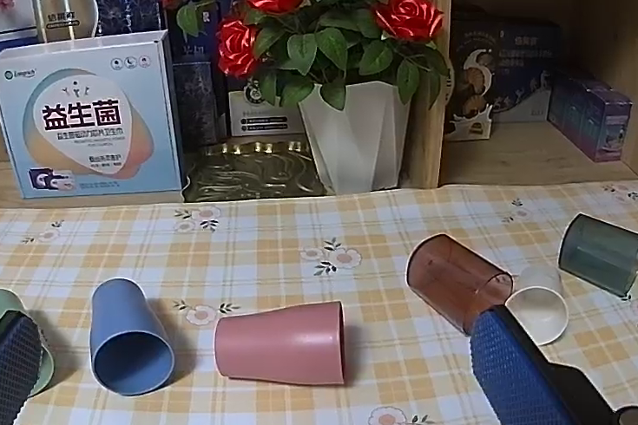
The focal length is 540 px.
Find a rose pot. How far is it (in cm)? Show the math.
Pixel: (359, 143)
Endpoints: (310, 145), (406, 130)
Span in pixels = √((406 − 310)² + (145 − 130)²) = 97 px
True span ≈ 13.2 cm
Depth = focal length × true span ÷ span in pixels = 540 × 13.2 ÷ 97 = 73.5 cm
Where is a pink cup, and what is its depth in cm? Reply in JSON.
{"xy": [297, 343], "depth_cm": 40.6}
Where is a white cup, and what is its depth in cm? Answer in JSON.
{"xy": [538, 304], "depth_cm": 43.6}
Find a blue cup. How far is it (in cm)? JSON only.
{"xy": [133, 355], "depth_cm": 46.3}
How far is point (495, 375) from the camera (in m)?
0.100
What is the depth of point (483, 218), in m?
0.645
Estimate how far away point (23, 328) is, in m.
0.104
